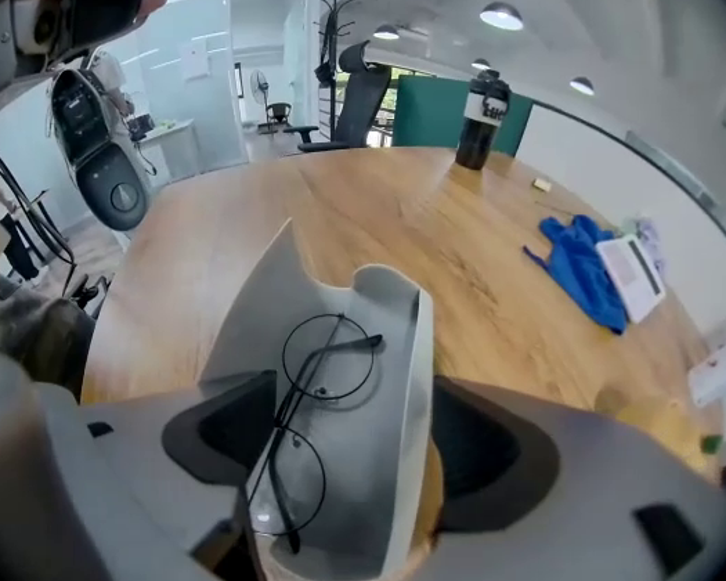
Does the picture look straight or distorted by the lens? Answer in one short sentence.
It looks distorted, with the table's edges curved as if through a wide-angle lens.
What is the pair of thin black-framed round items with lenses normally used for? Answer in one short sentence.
They are glasses, normally worn to help someone see more clearly.
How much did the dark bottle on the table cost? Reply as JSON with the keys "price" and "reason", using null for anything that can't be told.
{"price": null, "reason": "The photo doesn't show what the bottle cost."}
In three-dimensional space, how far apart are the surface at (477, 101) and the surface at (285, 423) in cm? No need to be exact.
52 cm.
